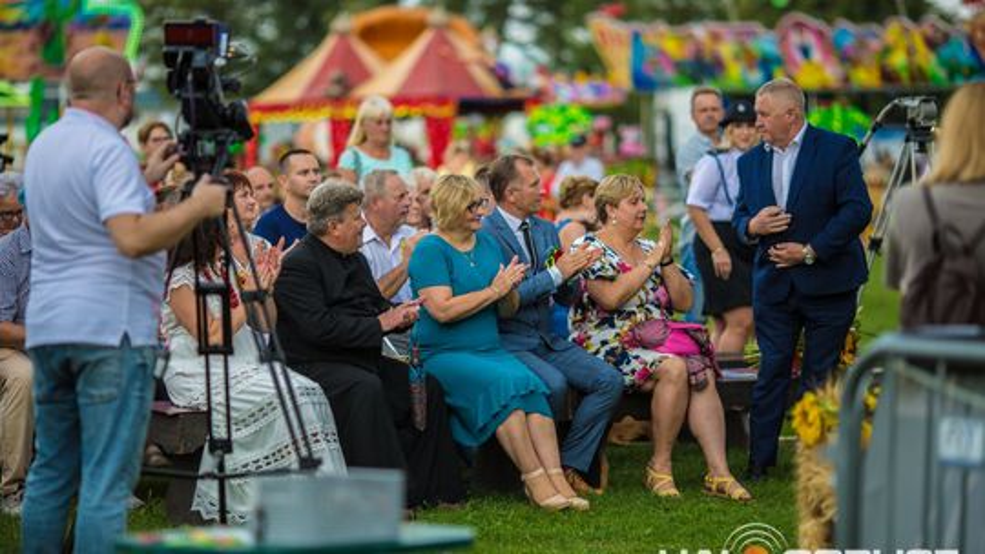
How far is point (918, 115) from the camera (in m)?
18.545
